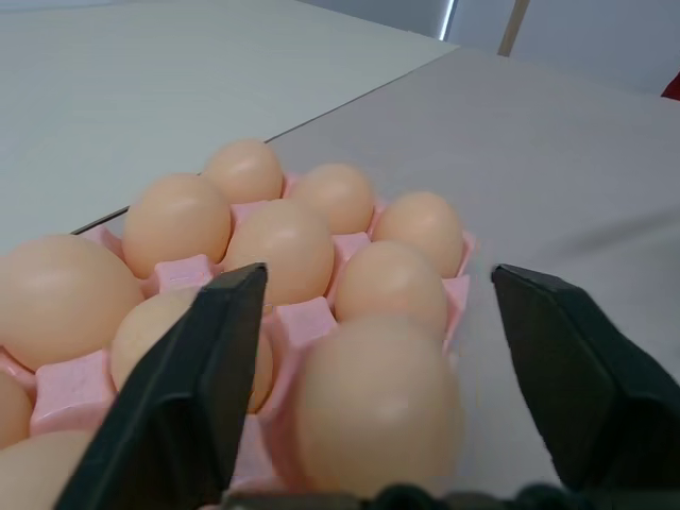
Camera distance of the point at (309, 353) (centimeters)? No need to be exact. 11
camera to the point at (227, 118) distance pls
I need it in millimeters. 302
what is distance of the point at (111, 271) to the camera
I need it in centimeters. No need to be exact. 13
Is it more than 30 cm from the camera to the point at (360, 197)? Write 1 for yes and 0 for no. 0
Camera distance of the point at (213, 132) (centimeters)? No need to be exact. 28
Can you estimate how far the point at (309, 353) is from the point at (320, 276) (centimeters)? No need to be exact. 3
